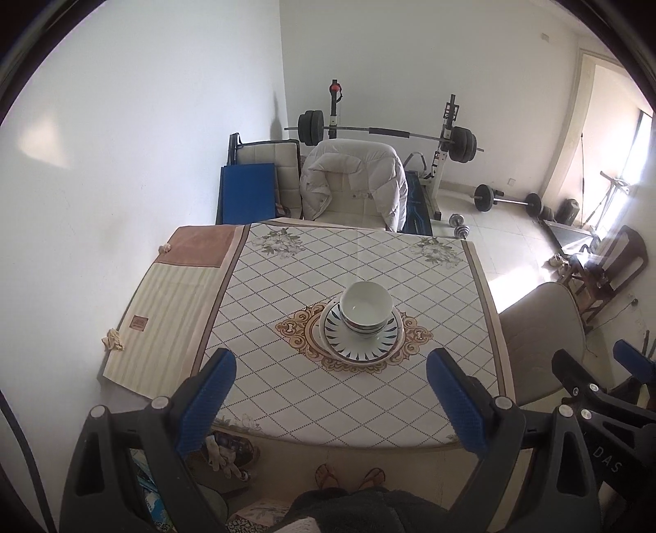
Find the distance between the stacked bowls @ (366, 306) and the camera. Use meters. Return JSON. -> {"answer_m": 0.518}
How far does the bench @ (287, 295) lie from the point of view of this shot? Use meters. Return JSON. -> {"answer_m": 0.675}
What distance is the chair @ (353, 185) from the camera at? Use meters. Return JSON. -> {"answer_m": 1.223}
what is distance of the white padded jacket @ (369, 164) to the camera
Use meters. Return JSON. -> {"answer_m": 1.134}
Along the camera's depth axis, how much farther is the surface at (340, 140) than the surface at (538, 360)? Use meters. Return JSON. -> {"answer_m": 0.568}
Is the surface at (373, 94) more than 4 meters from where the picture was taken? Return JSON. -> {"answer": false}
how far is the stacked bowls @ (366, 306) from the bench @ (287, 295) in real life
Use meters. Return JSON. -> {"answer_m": 0.246}
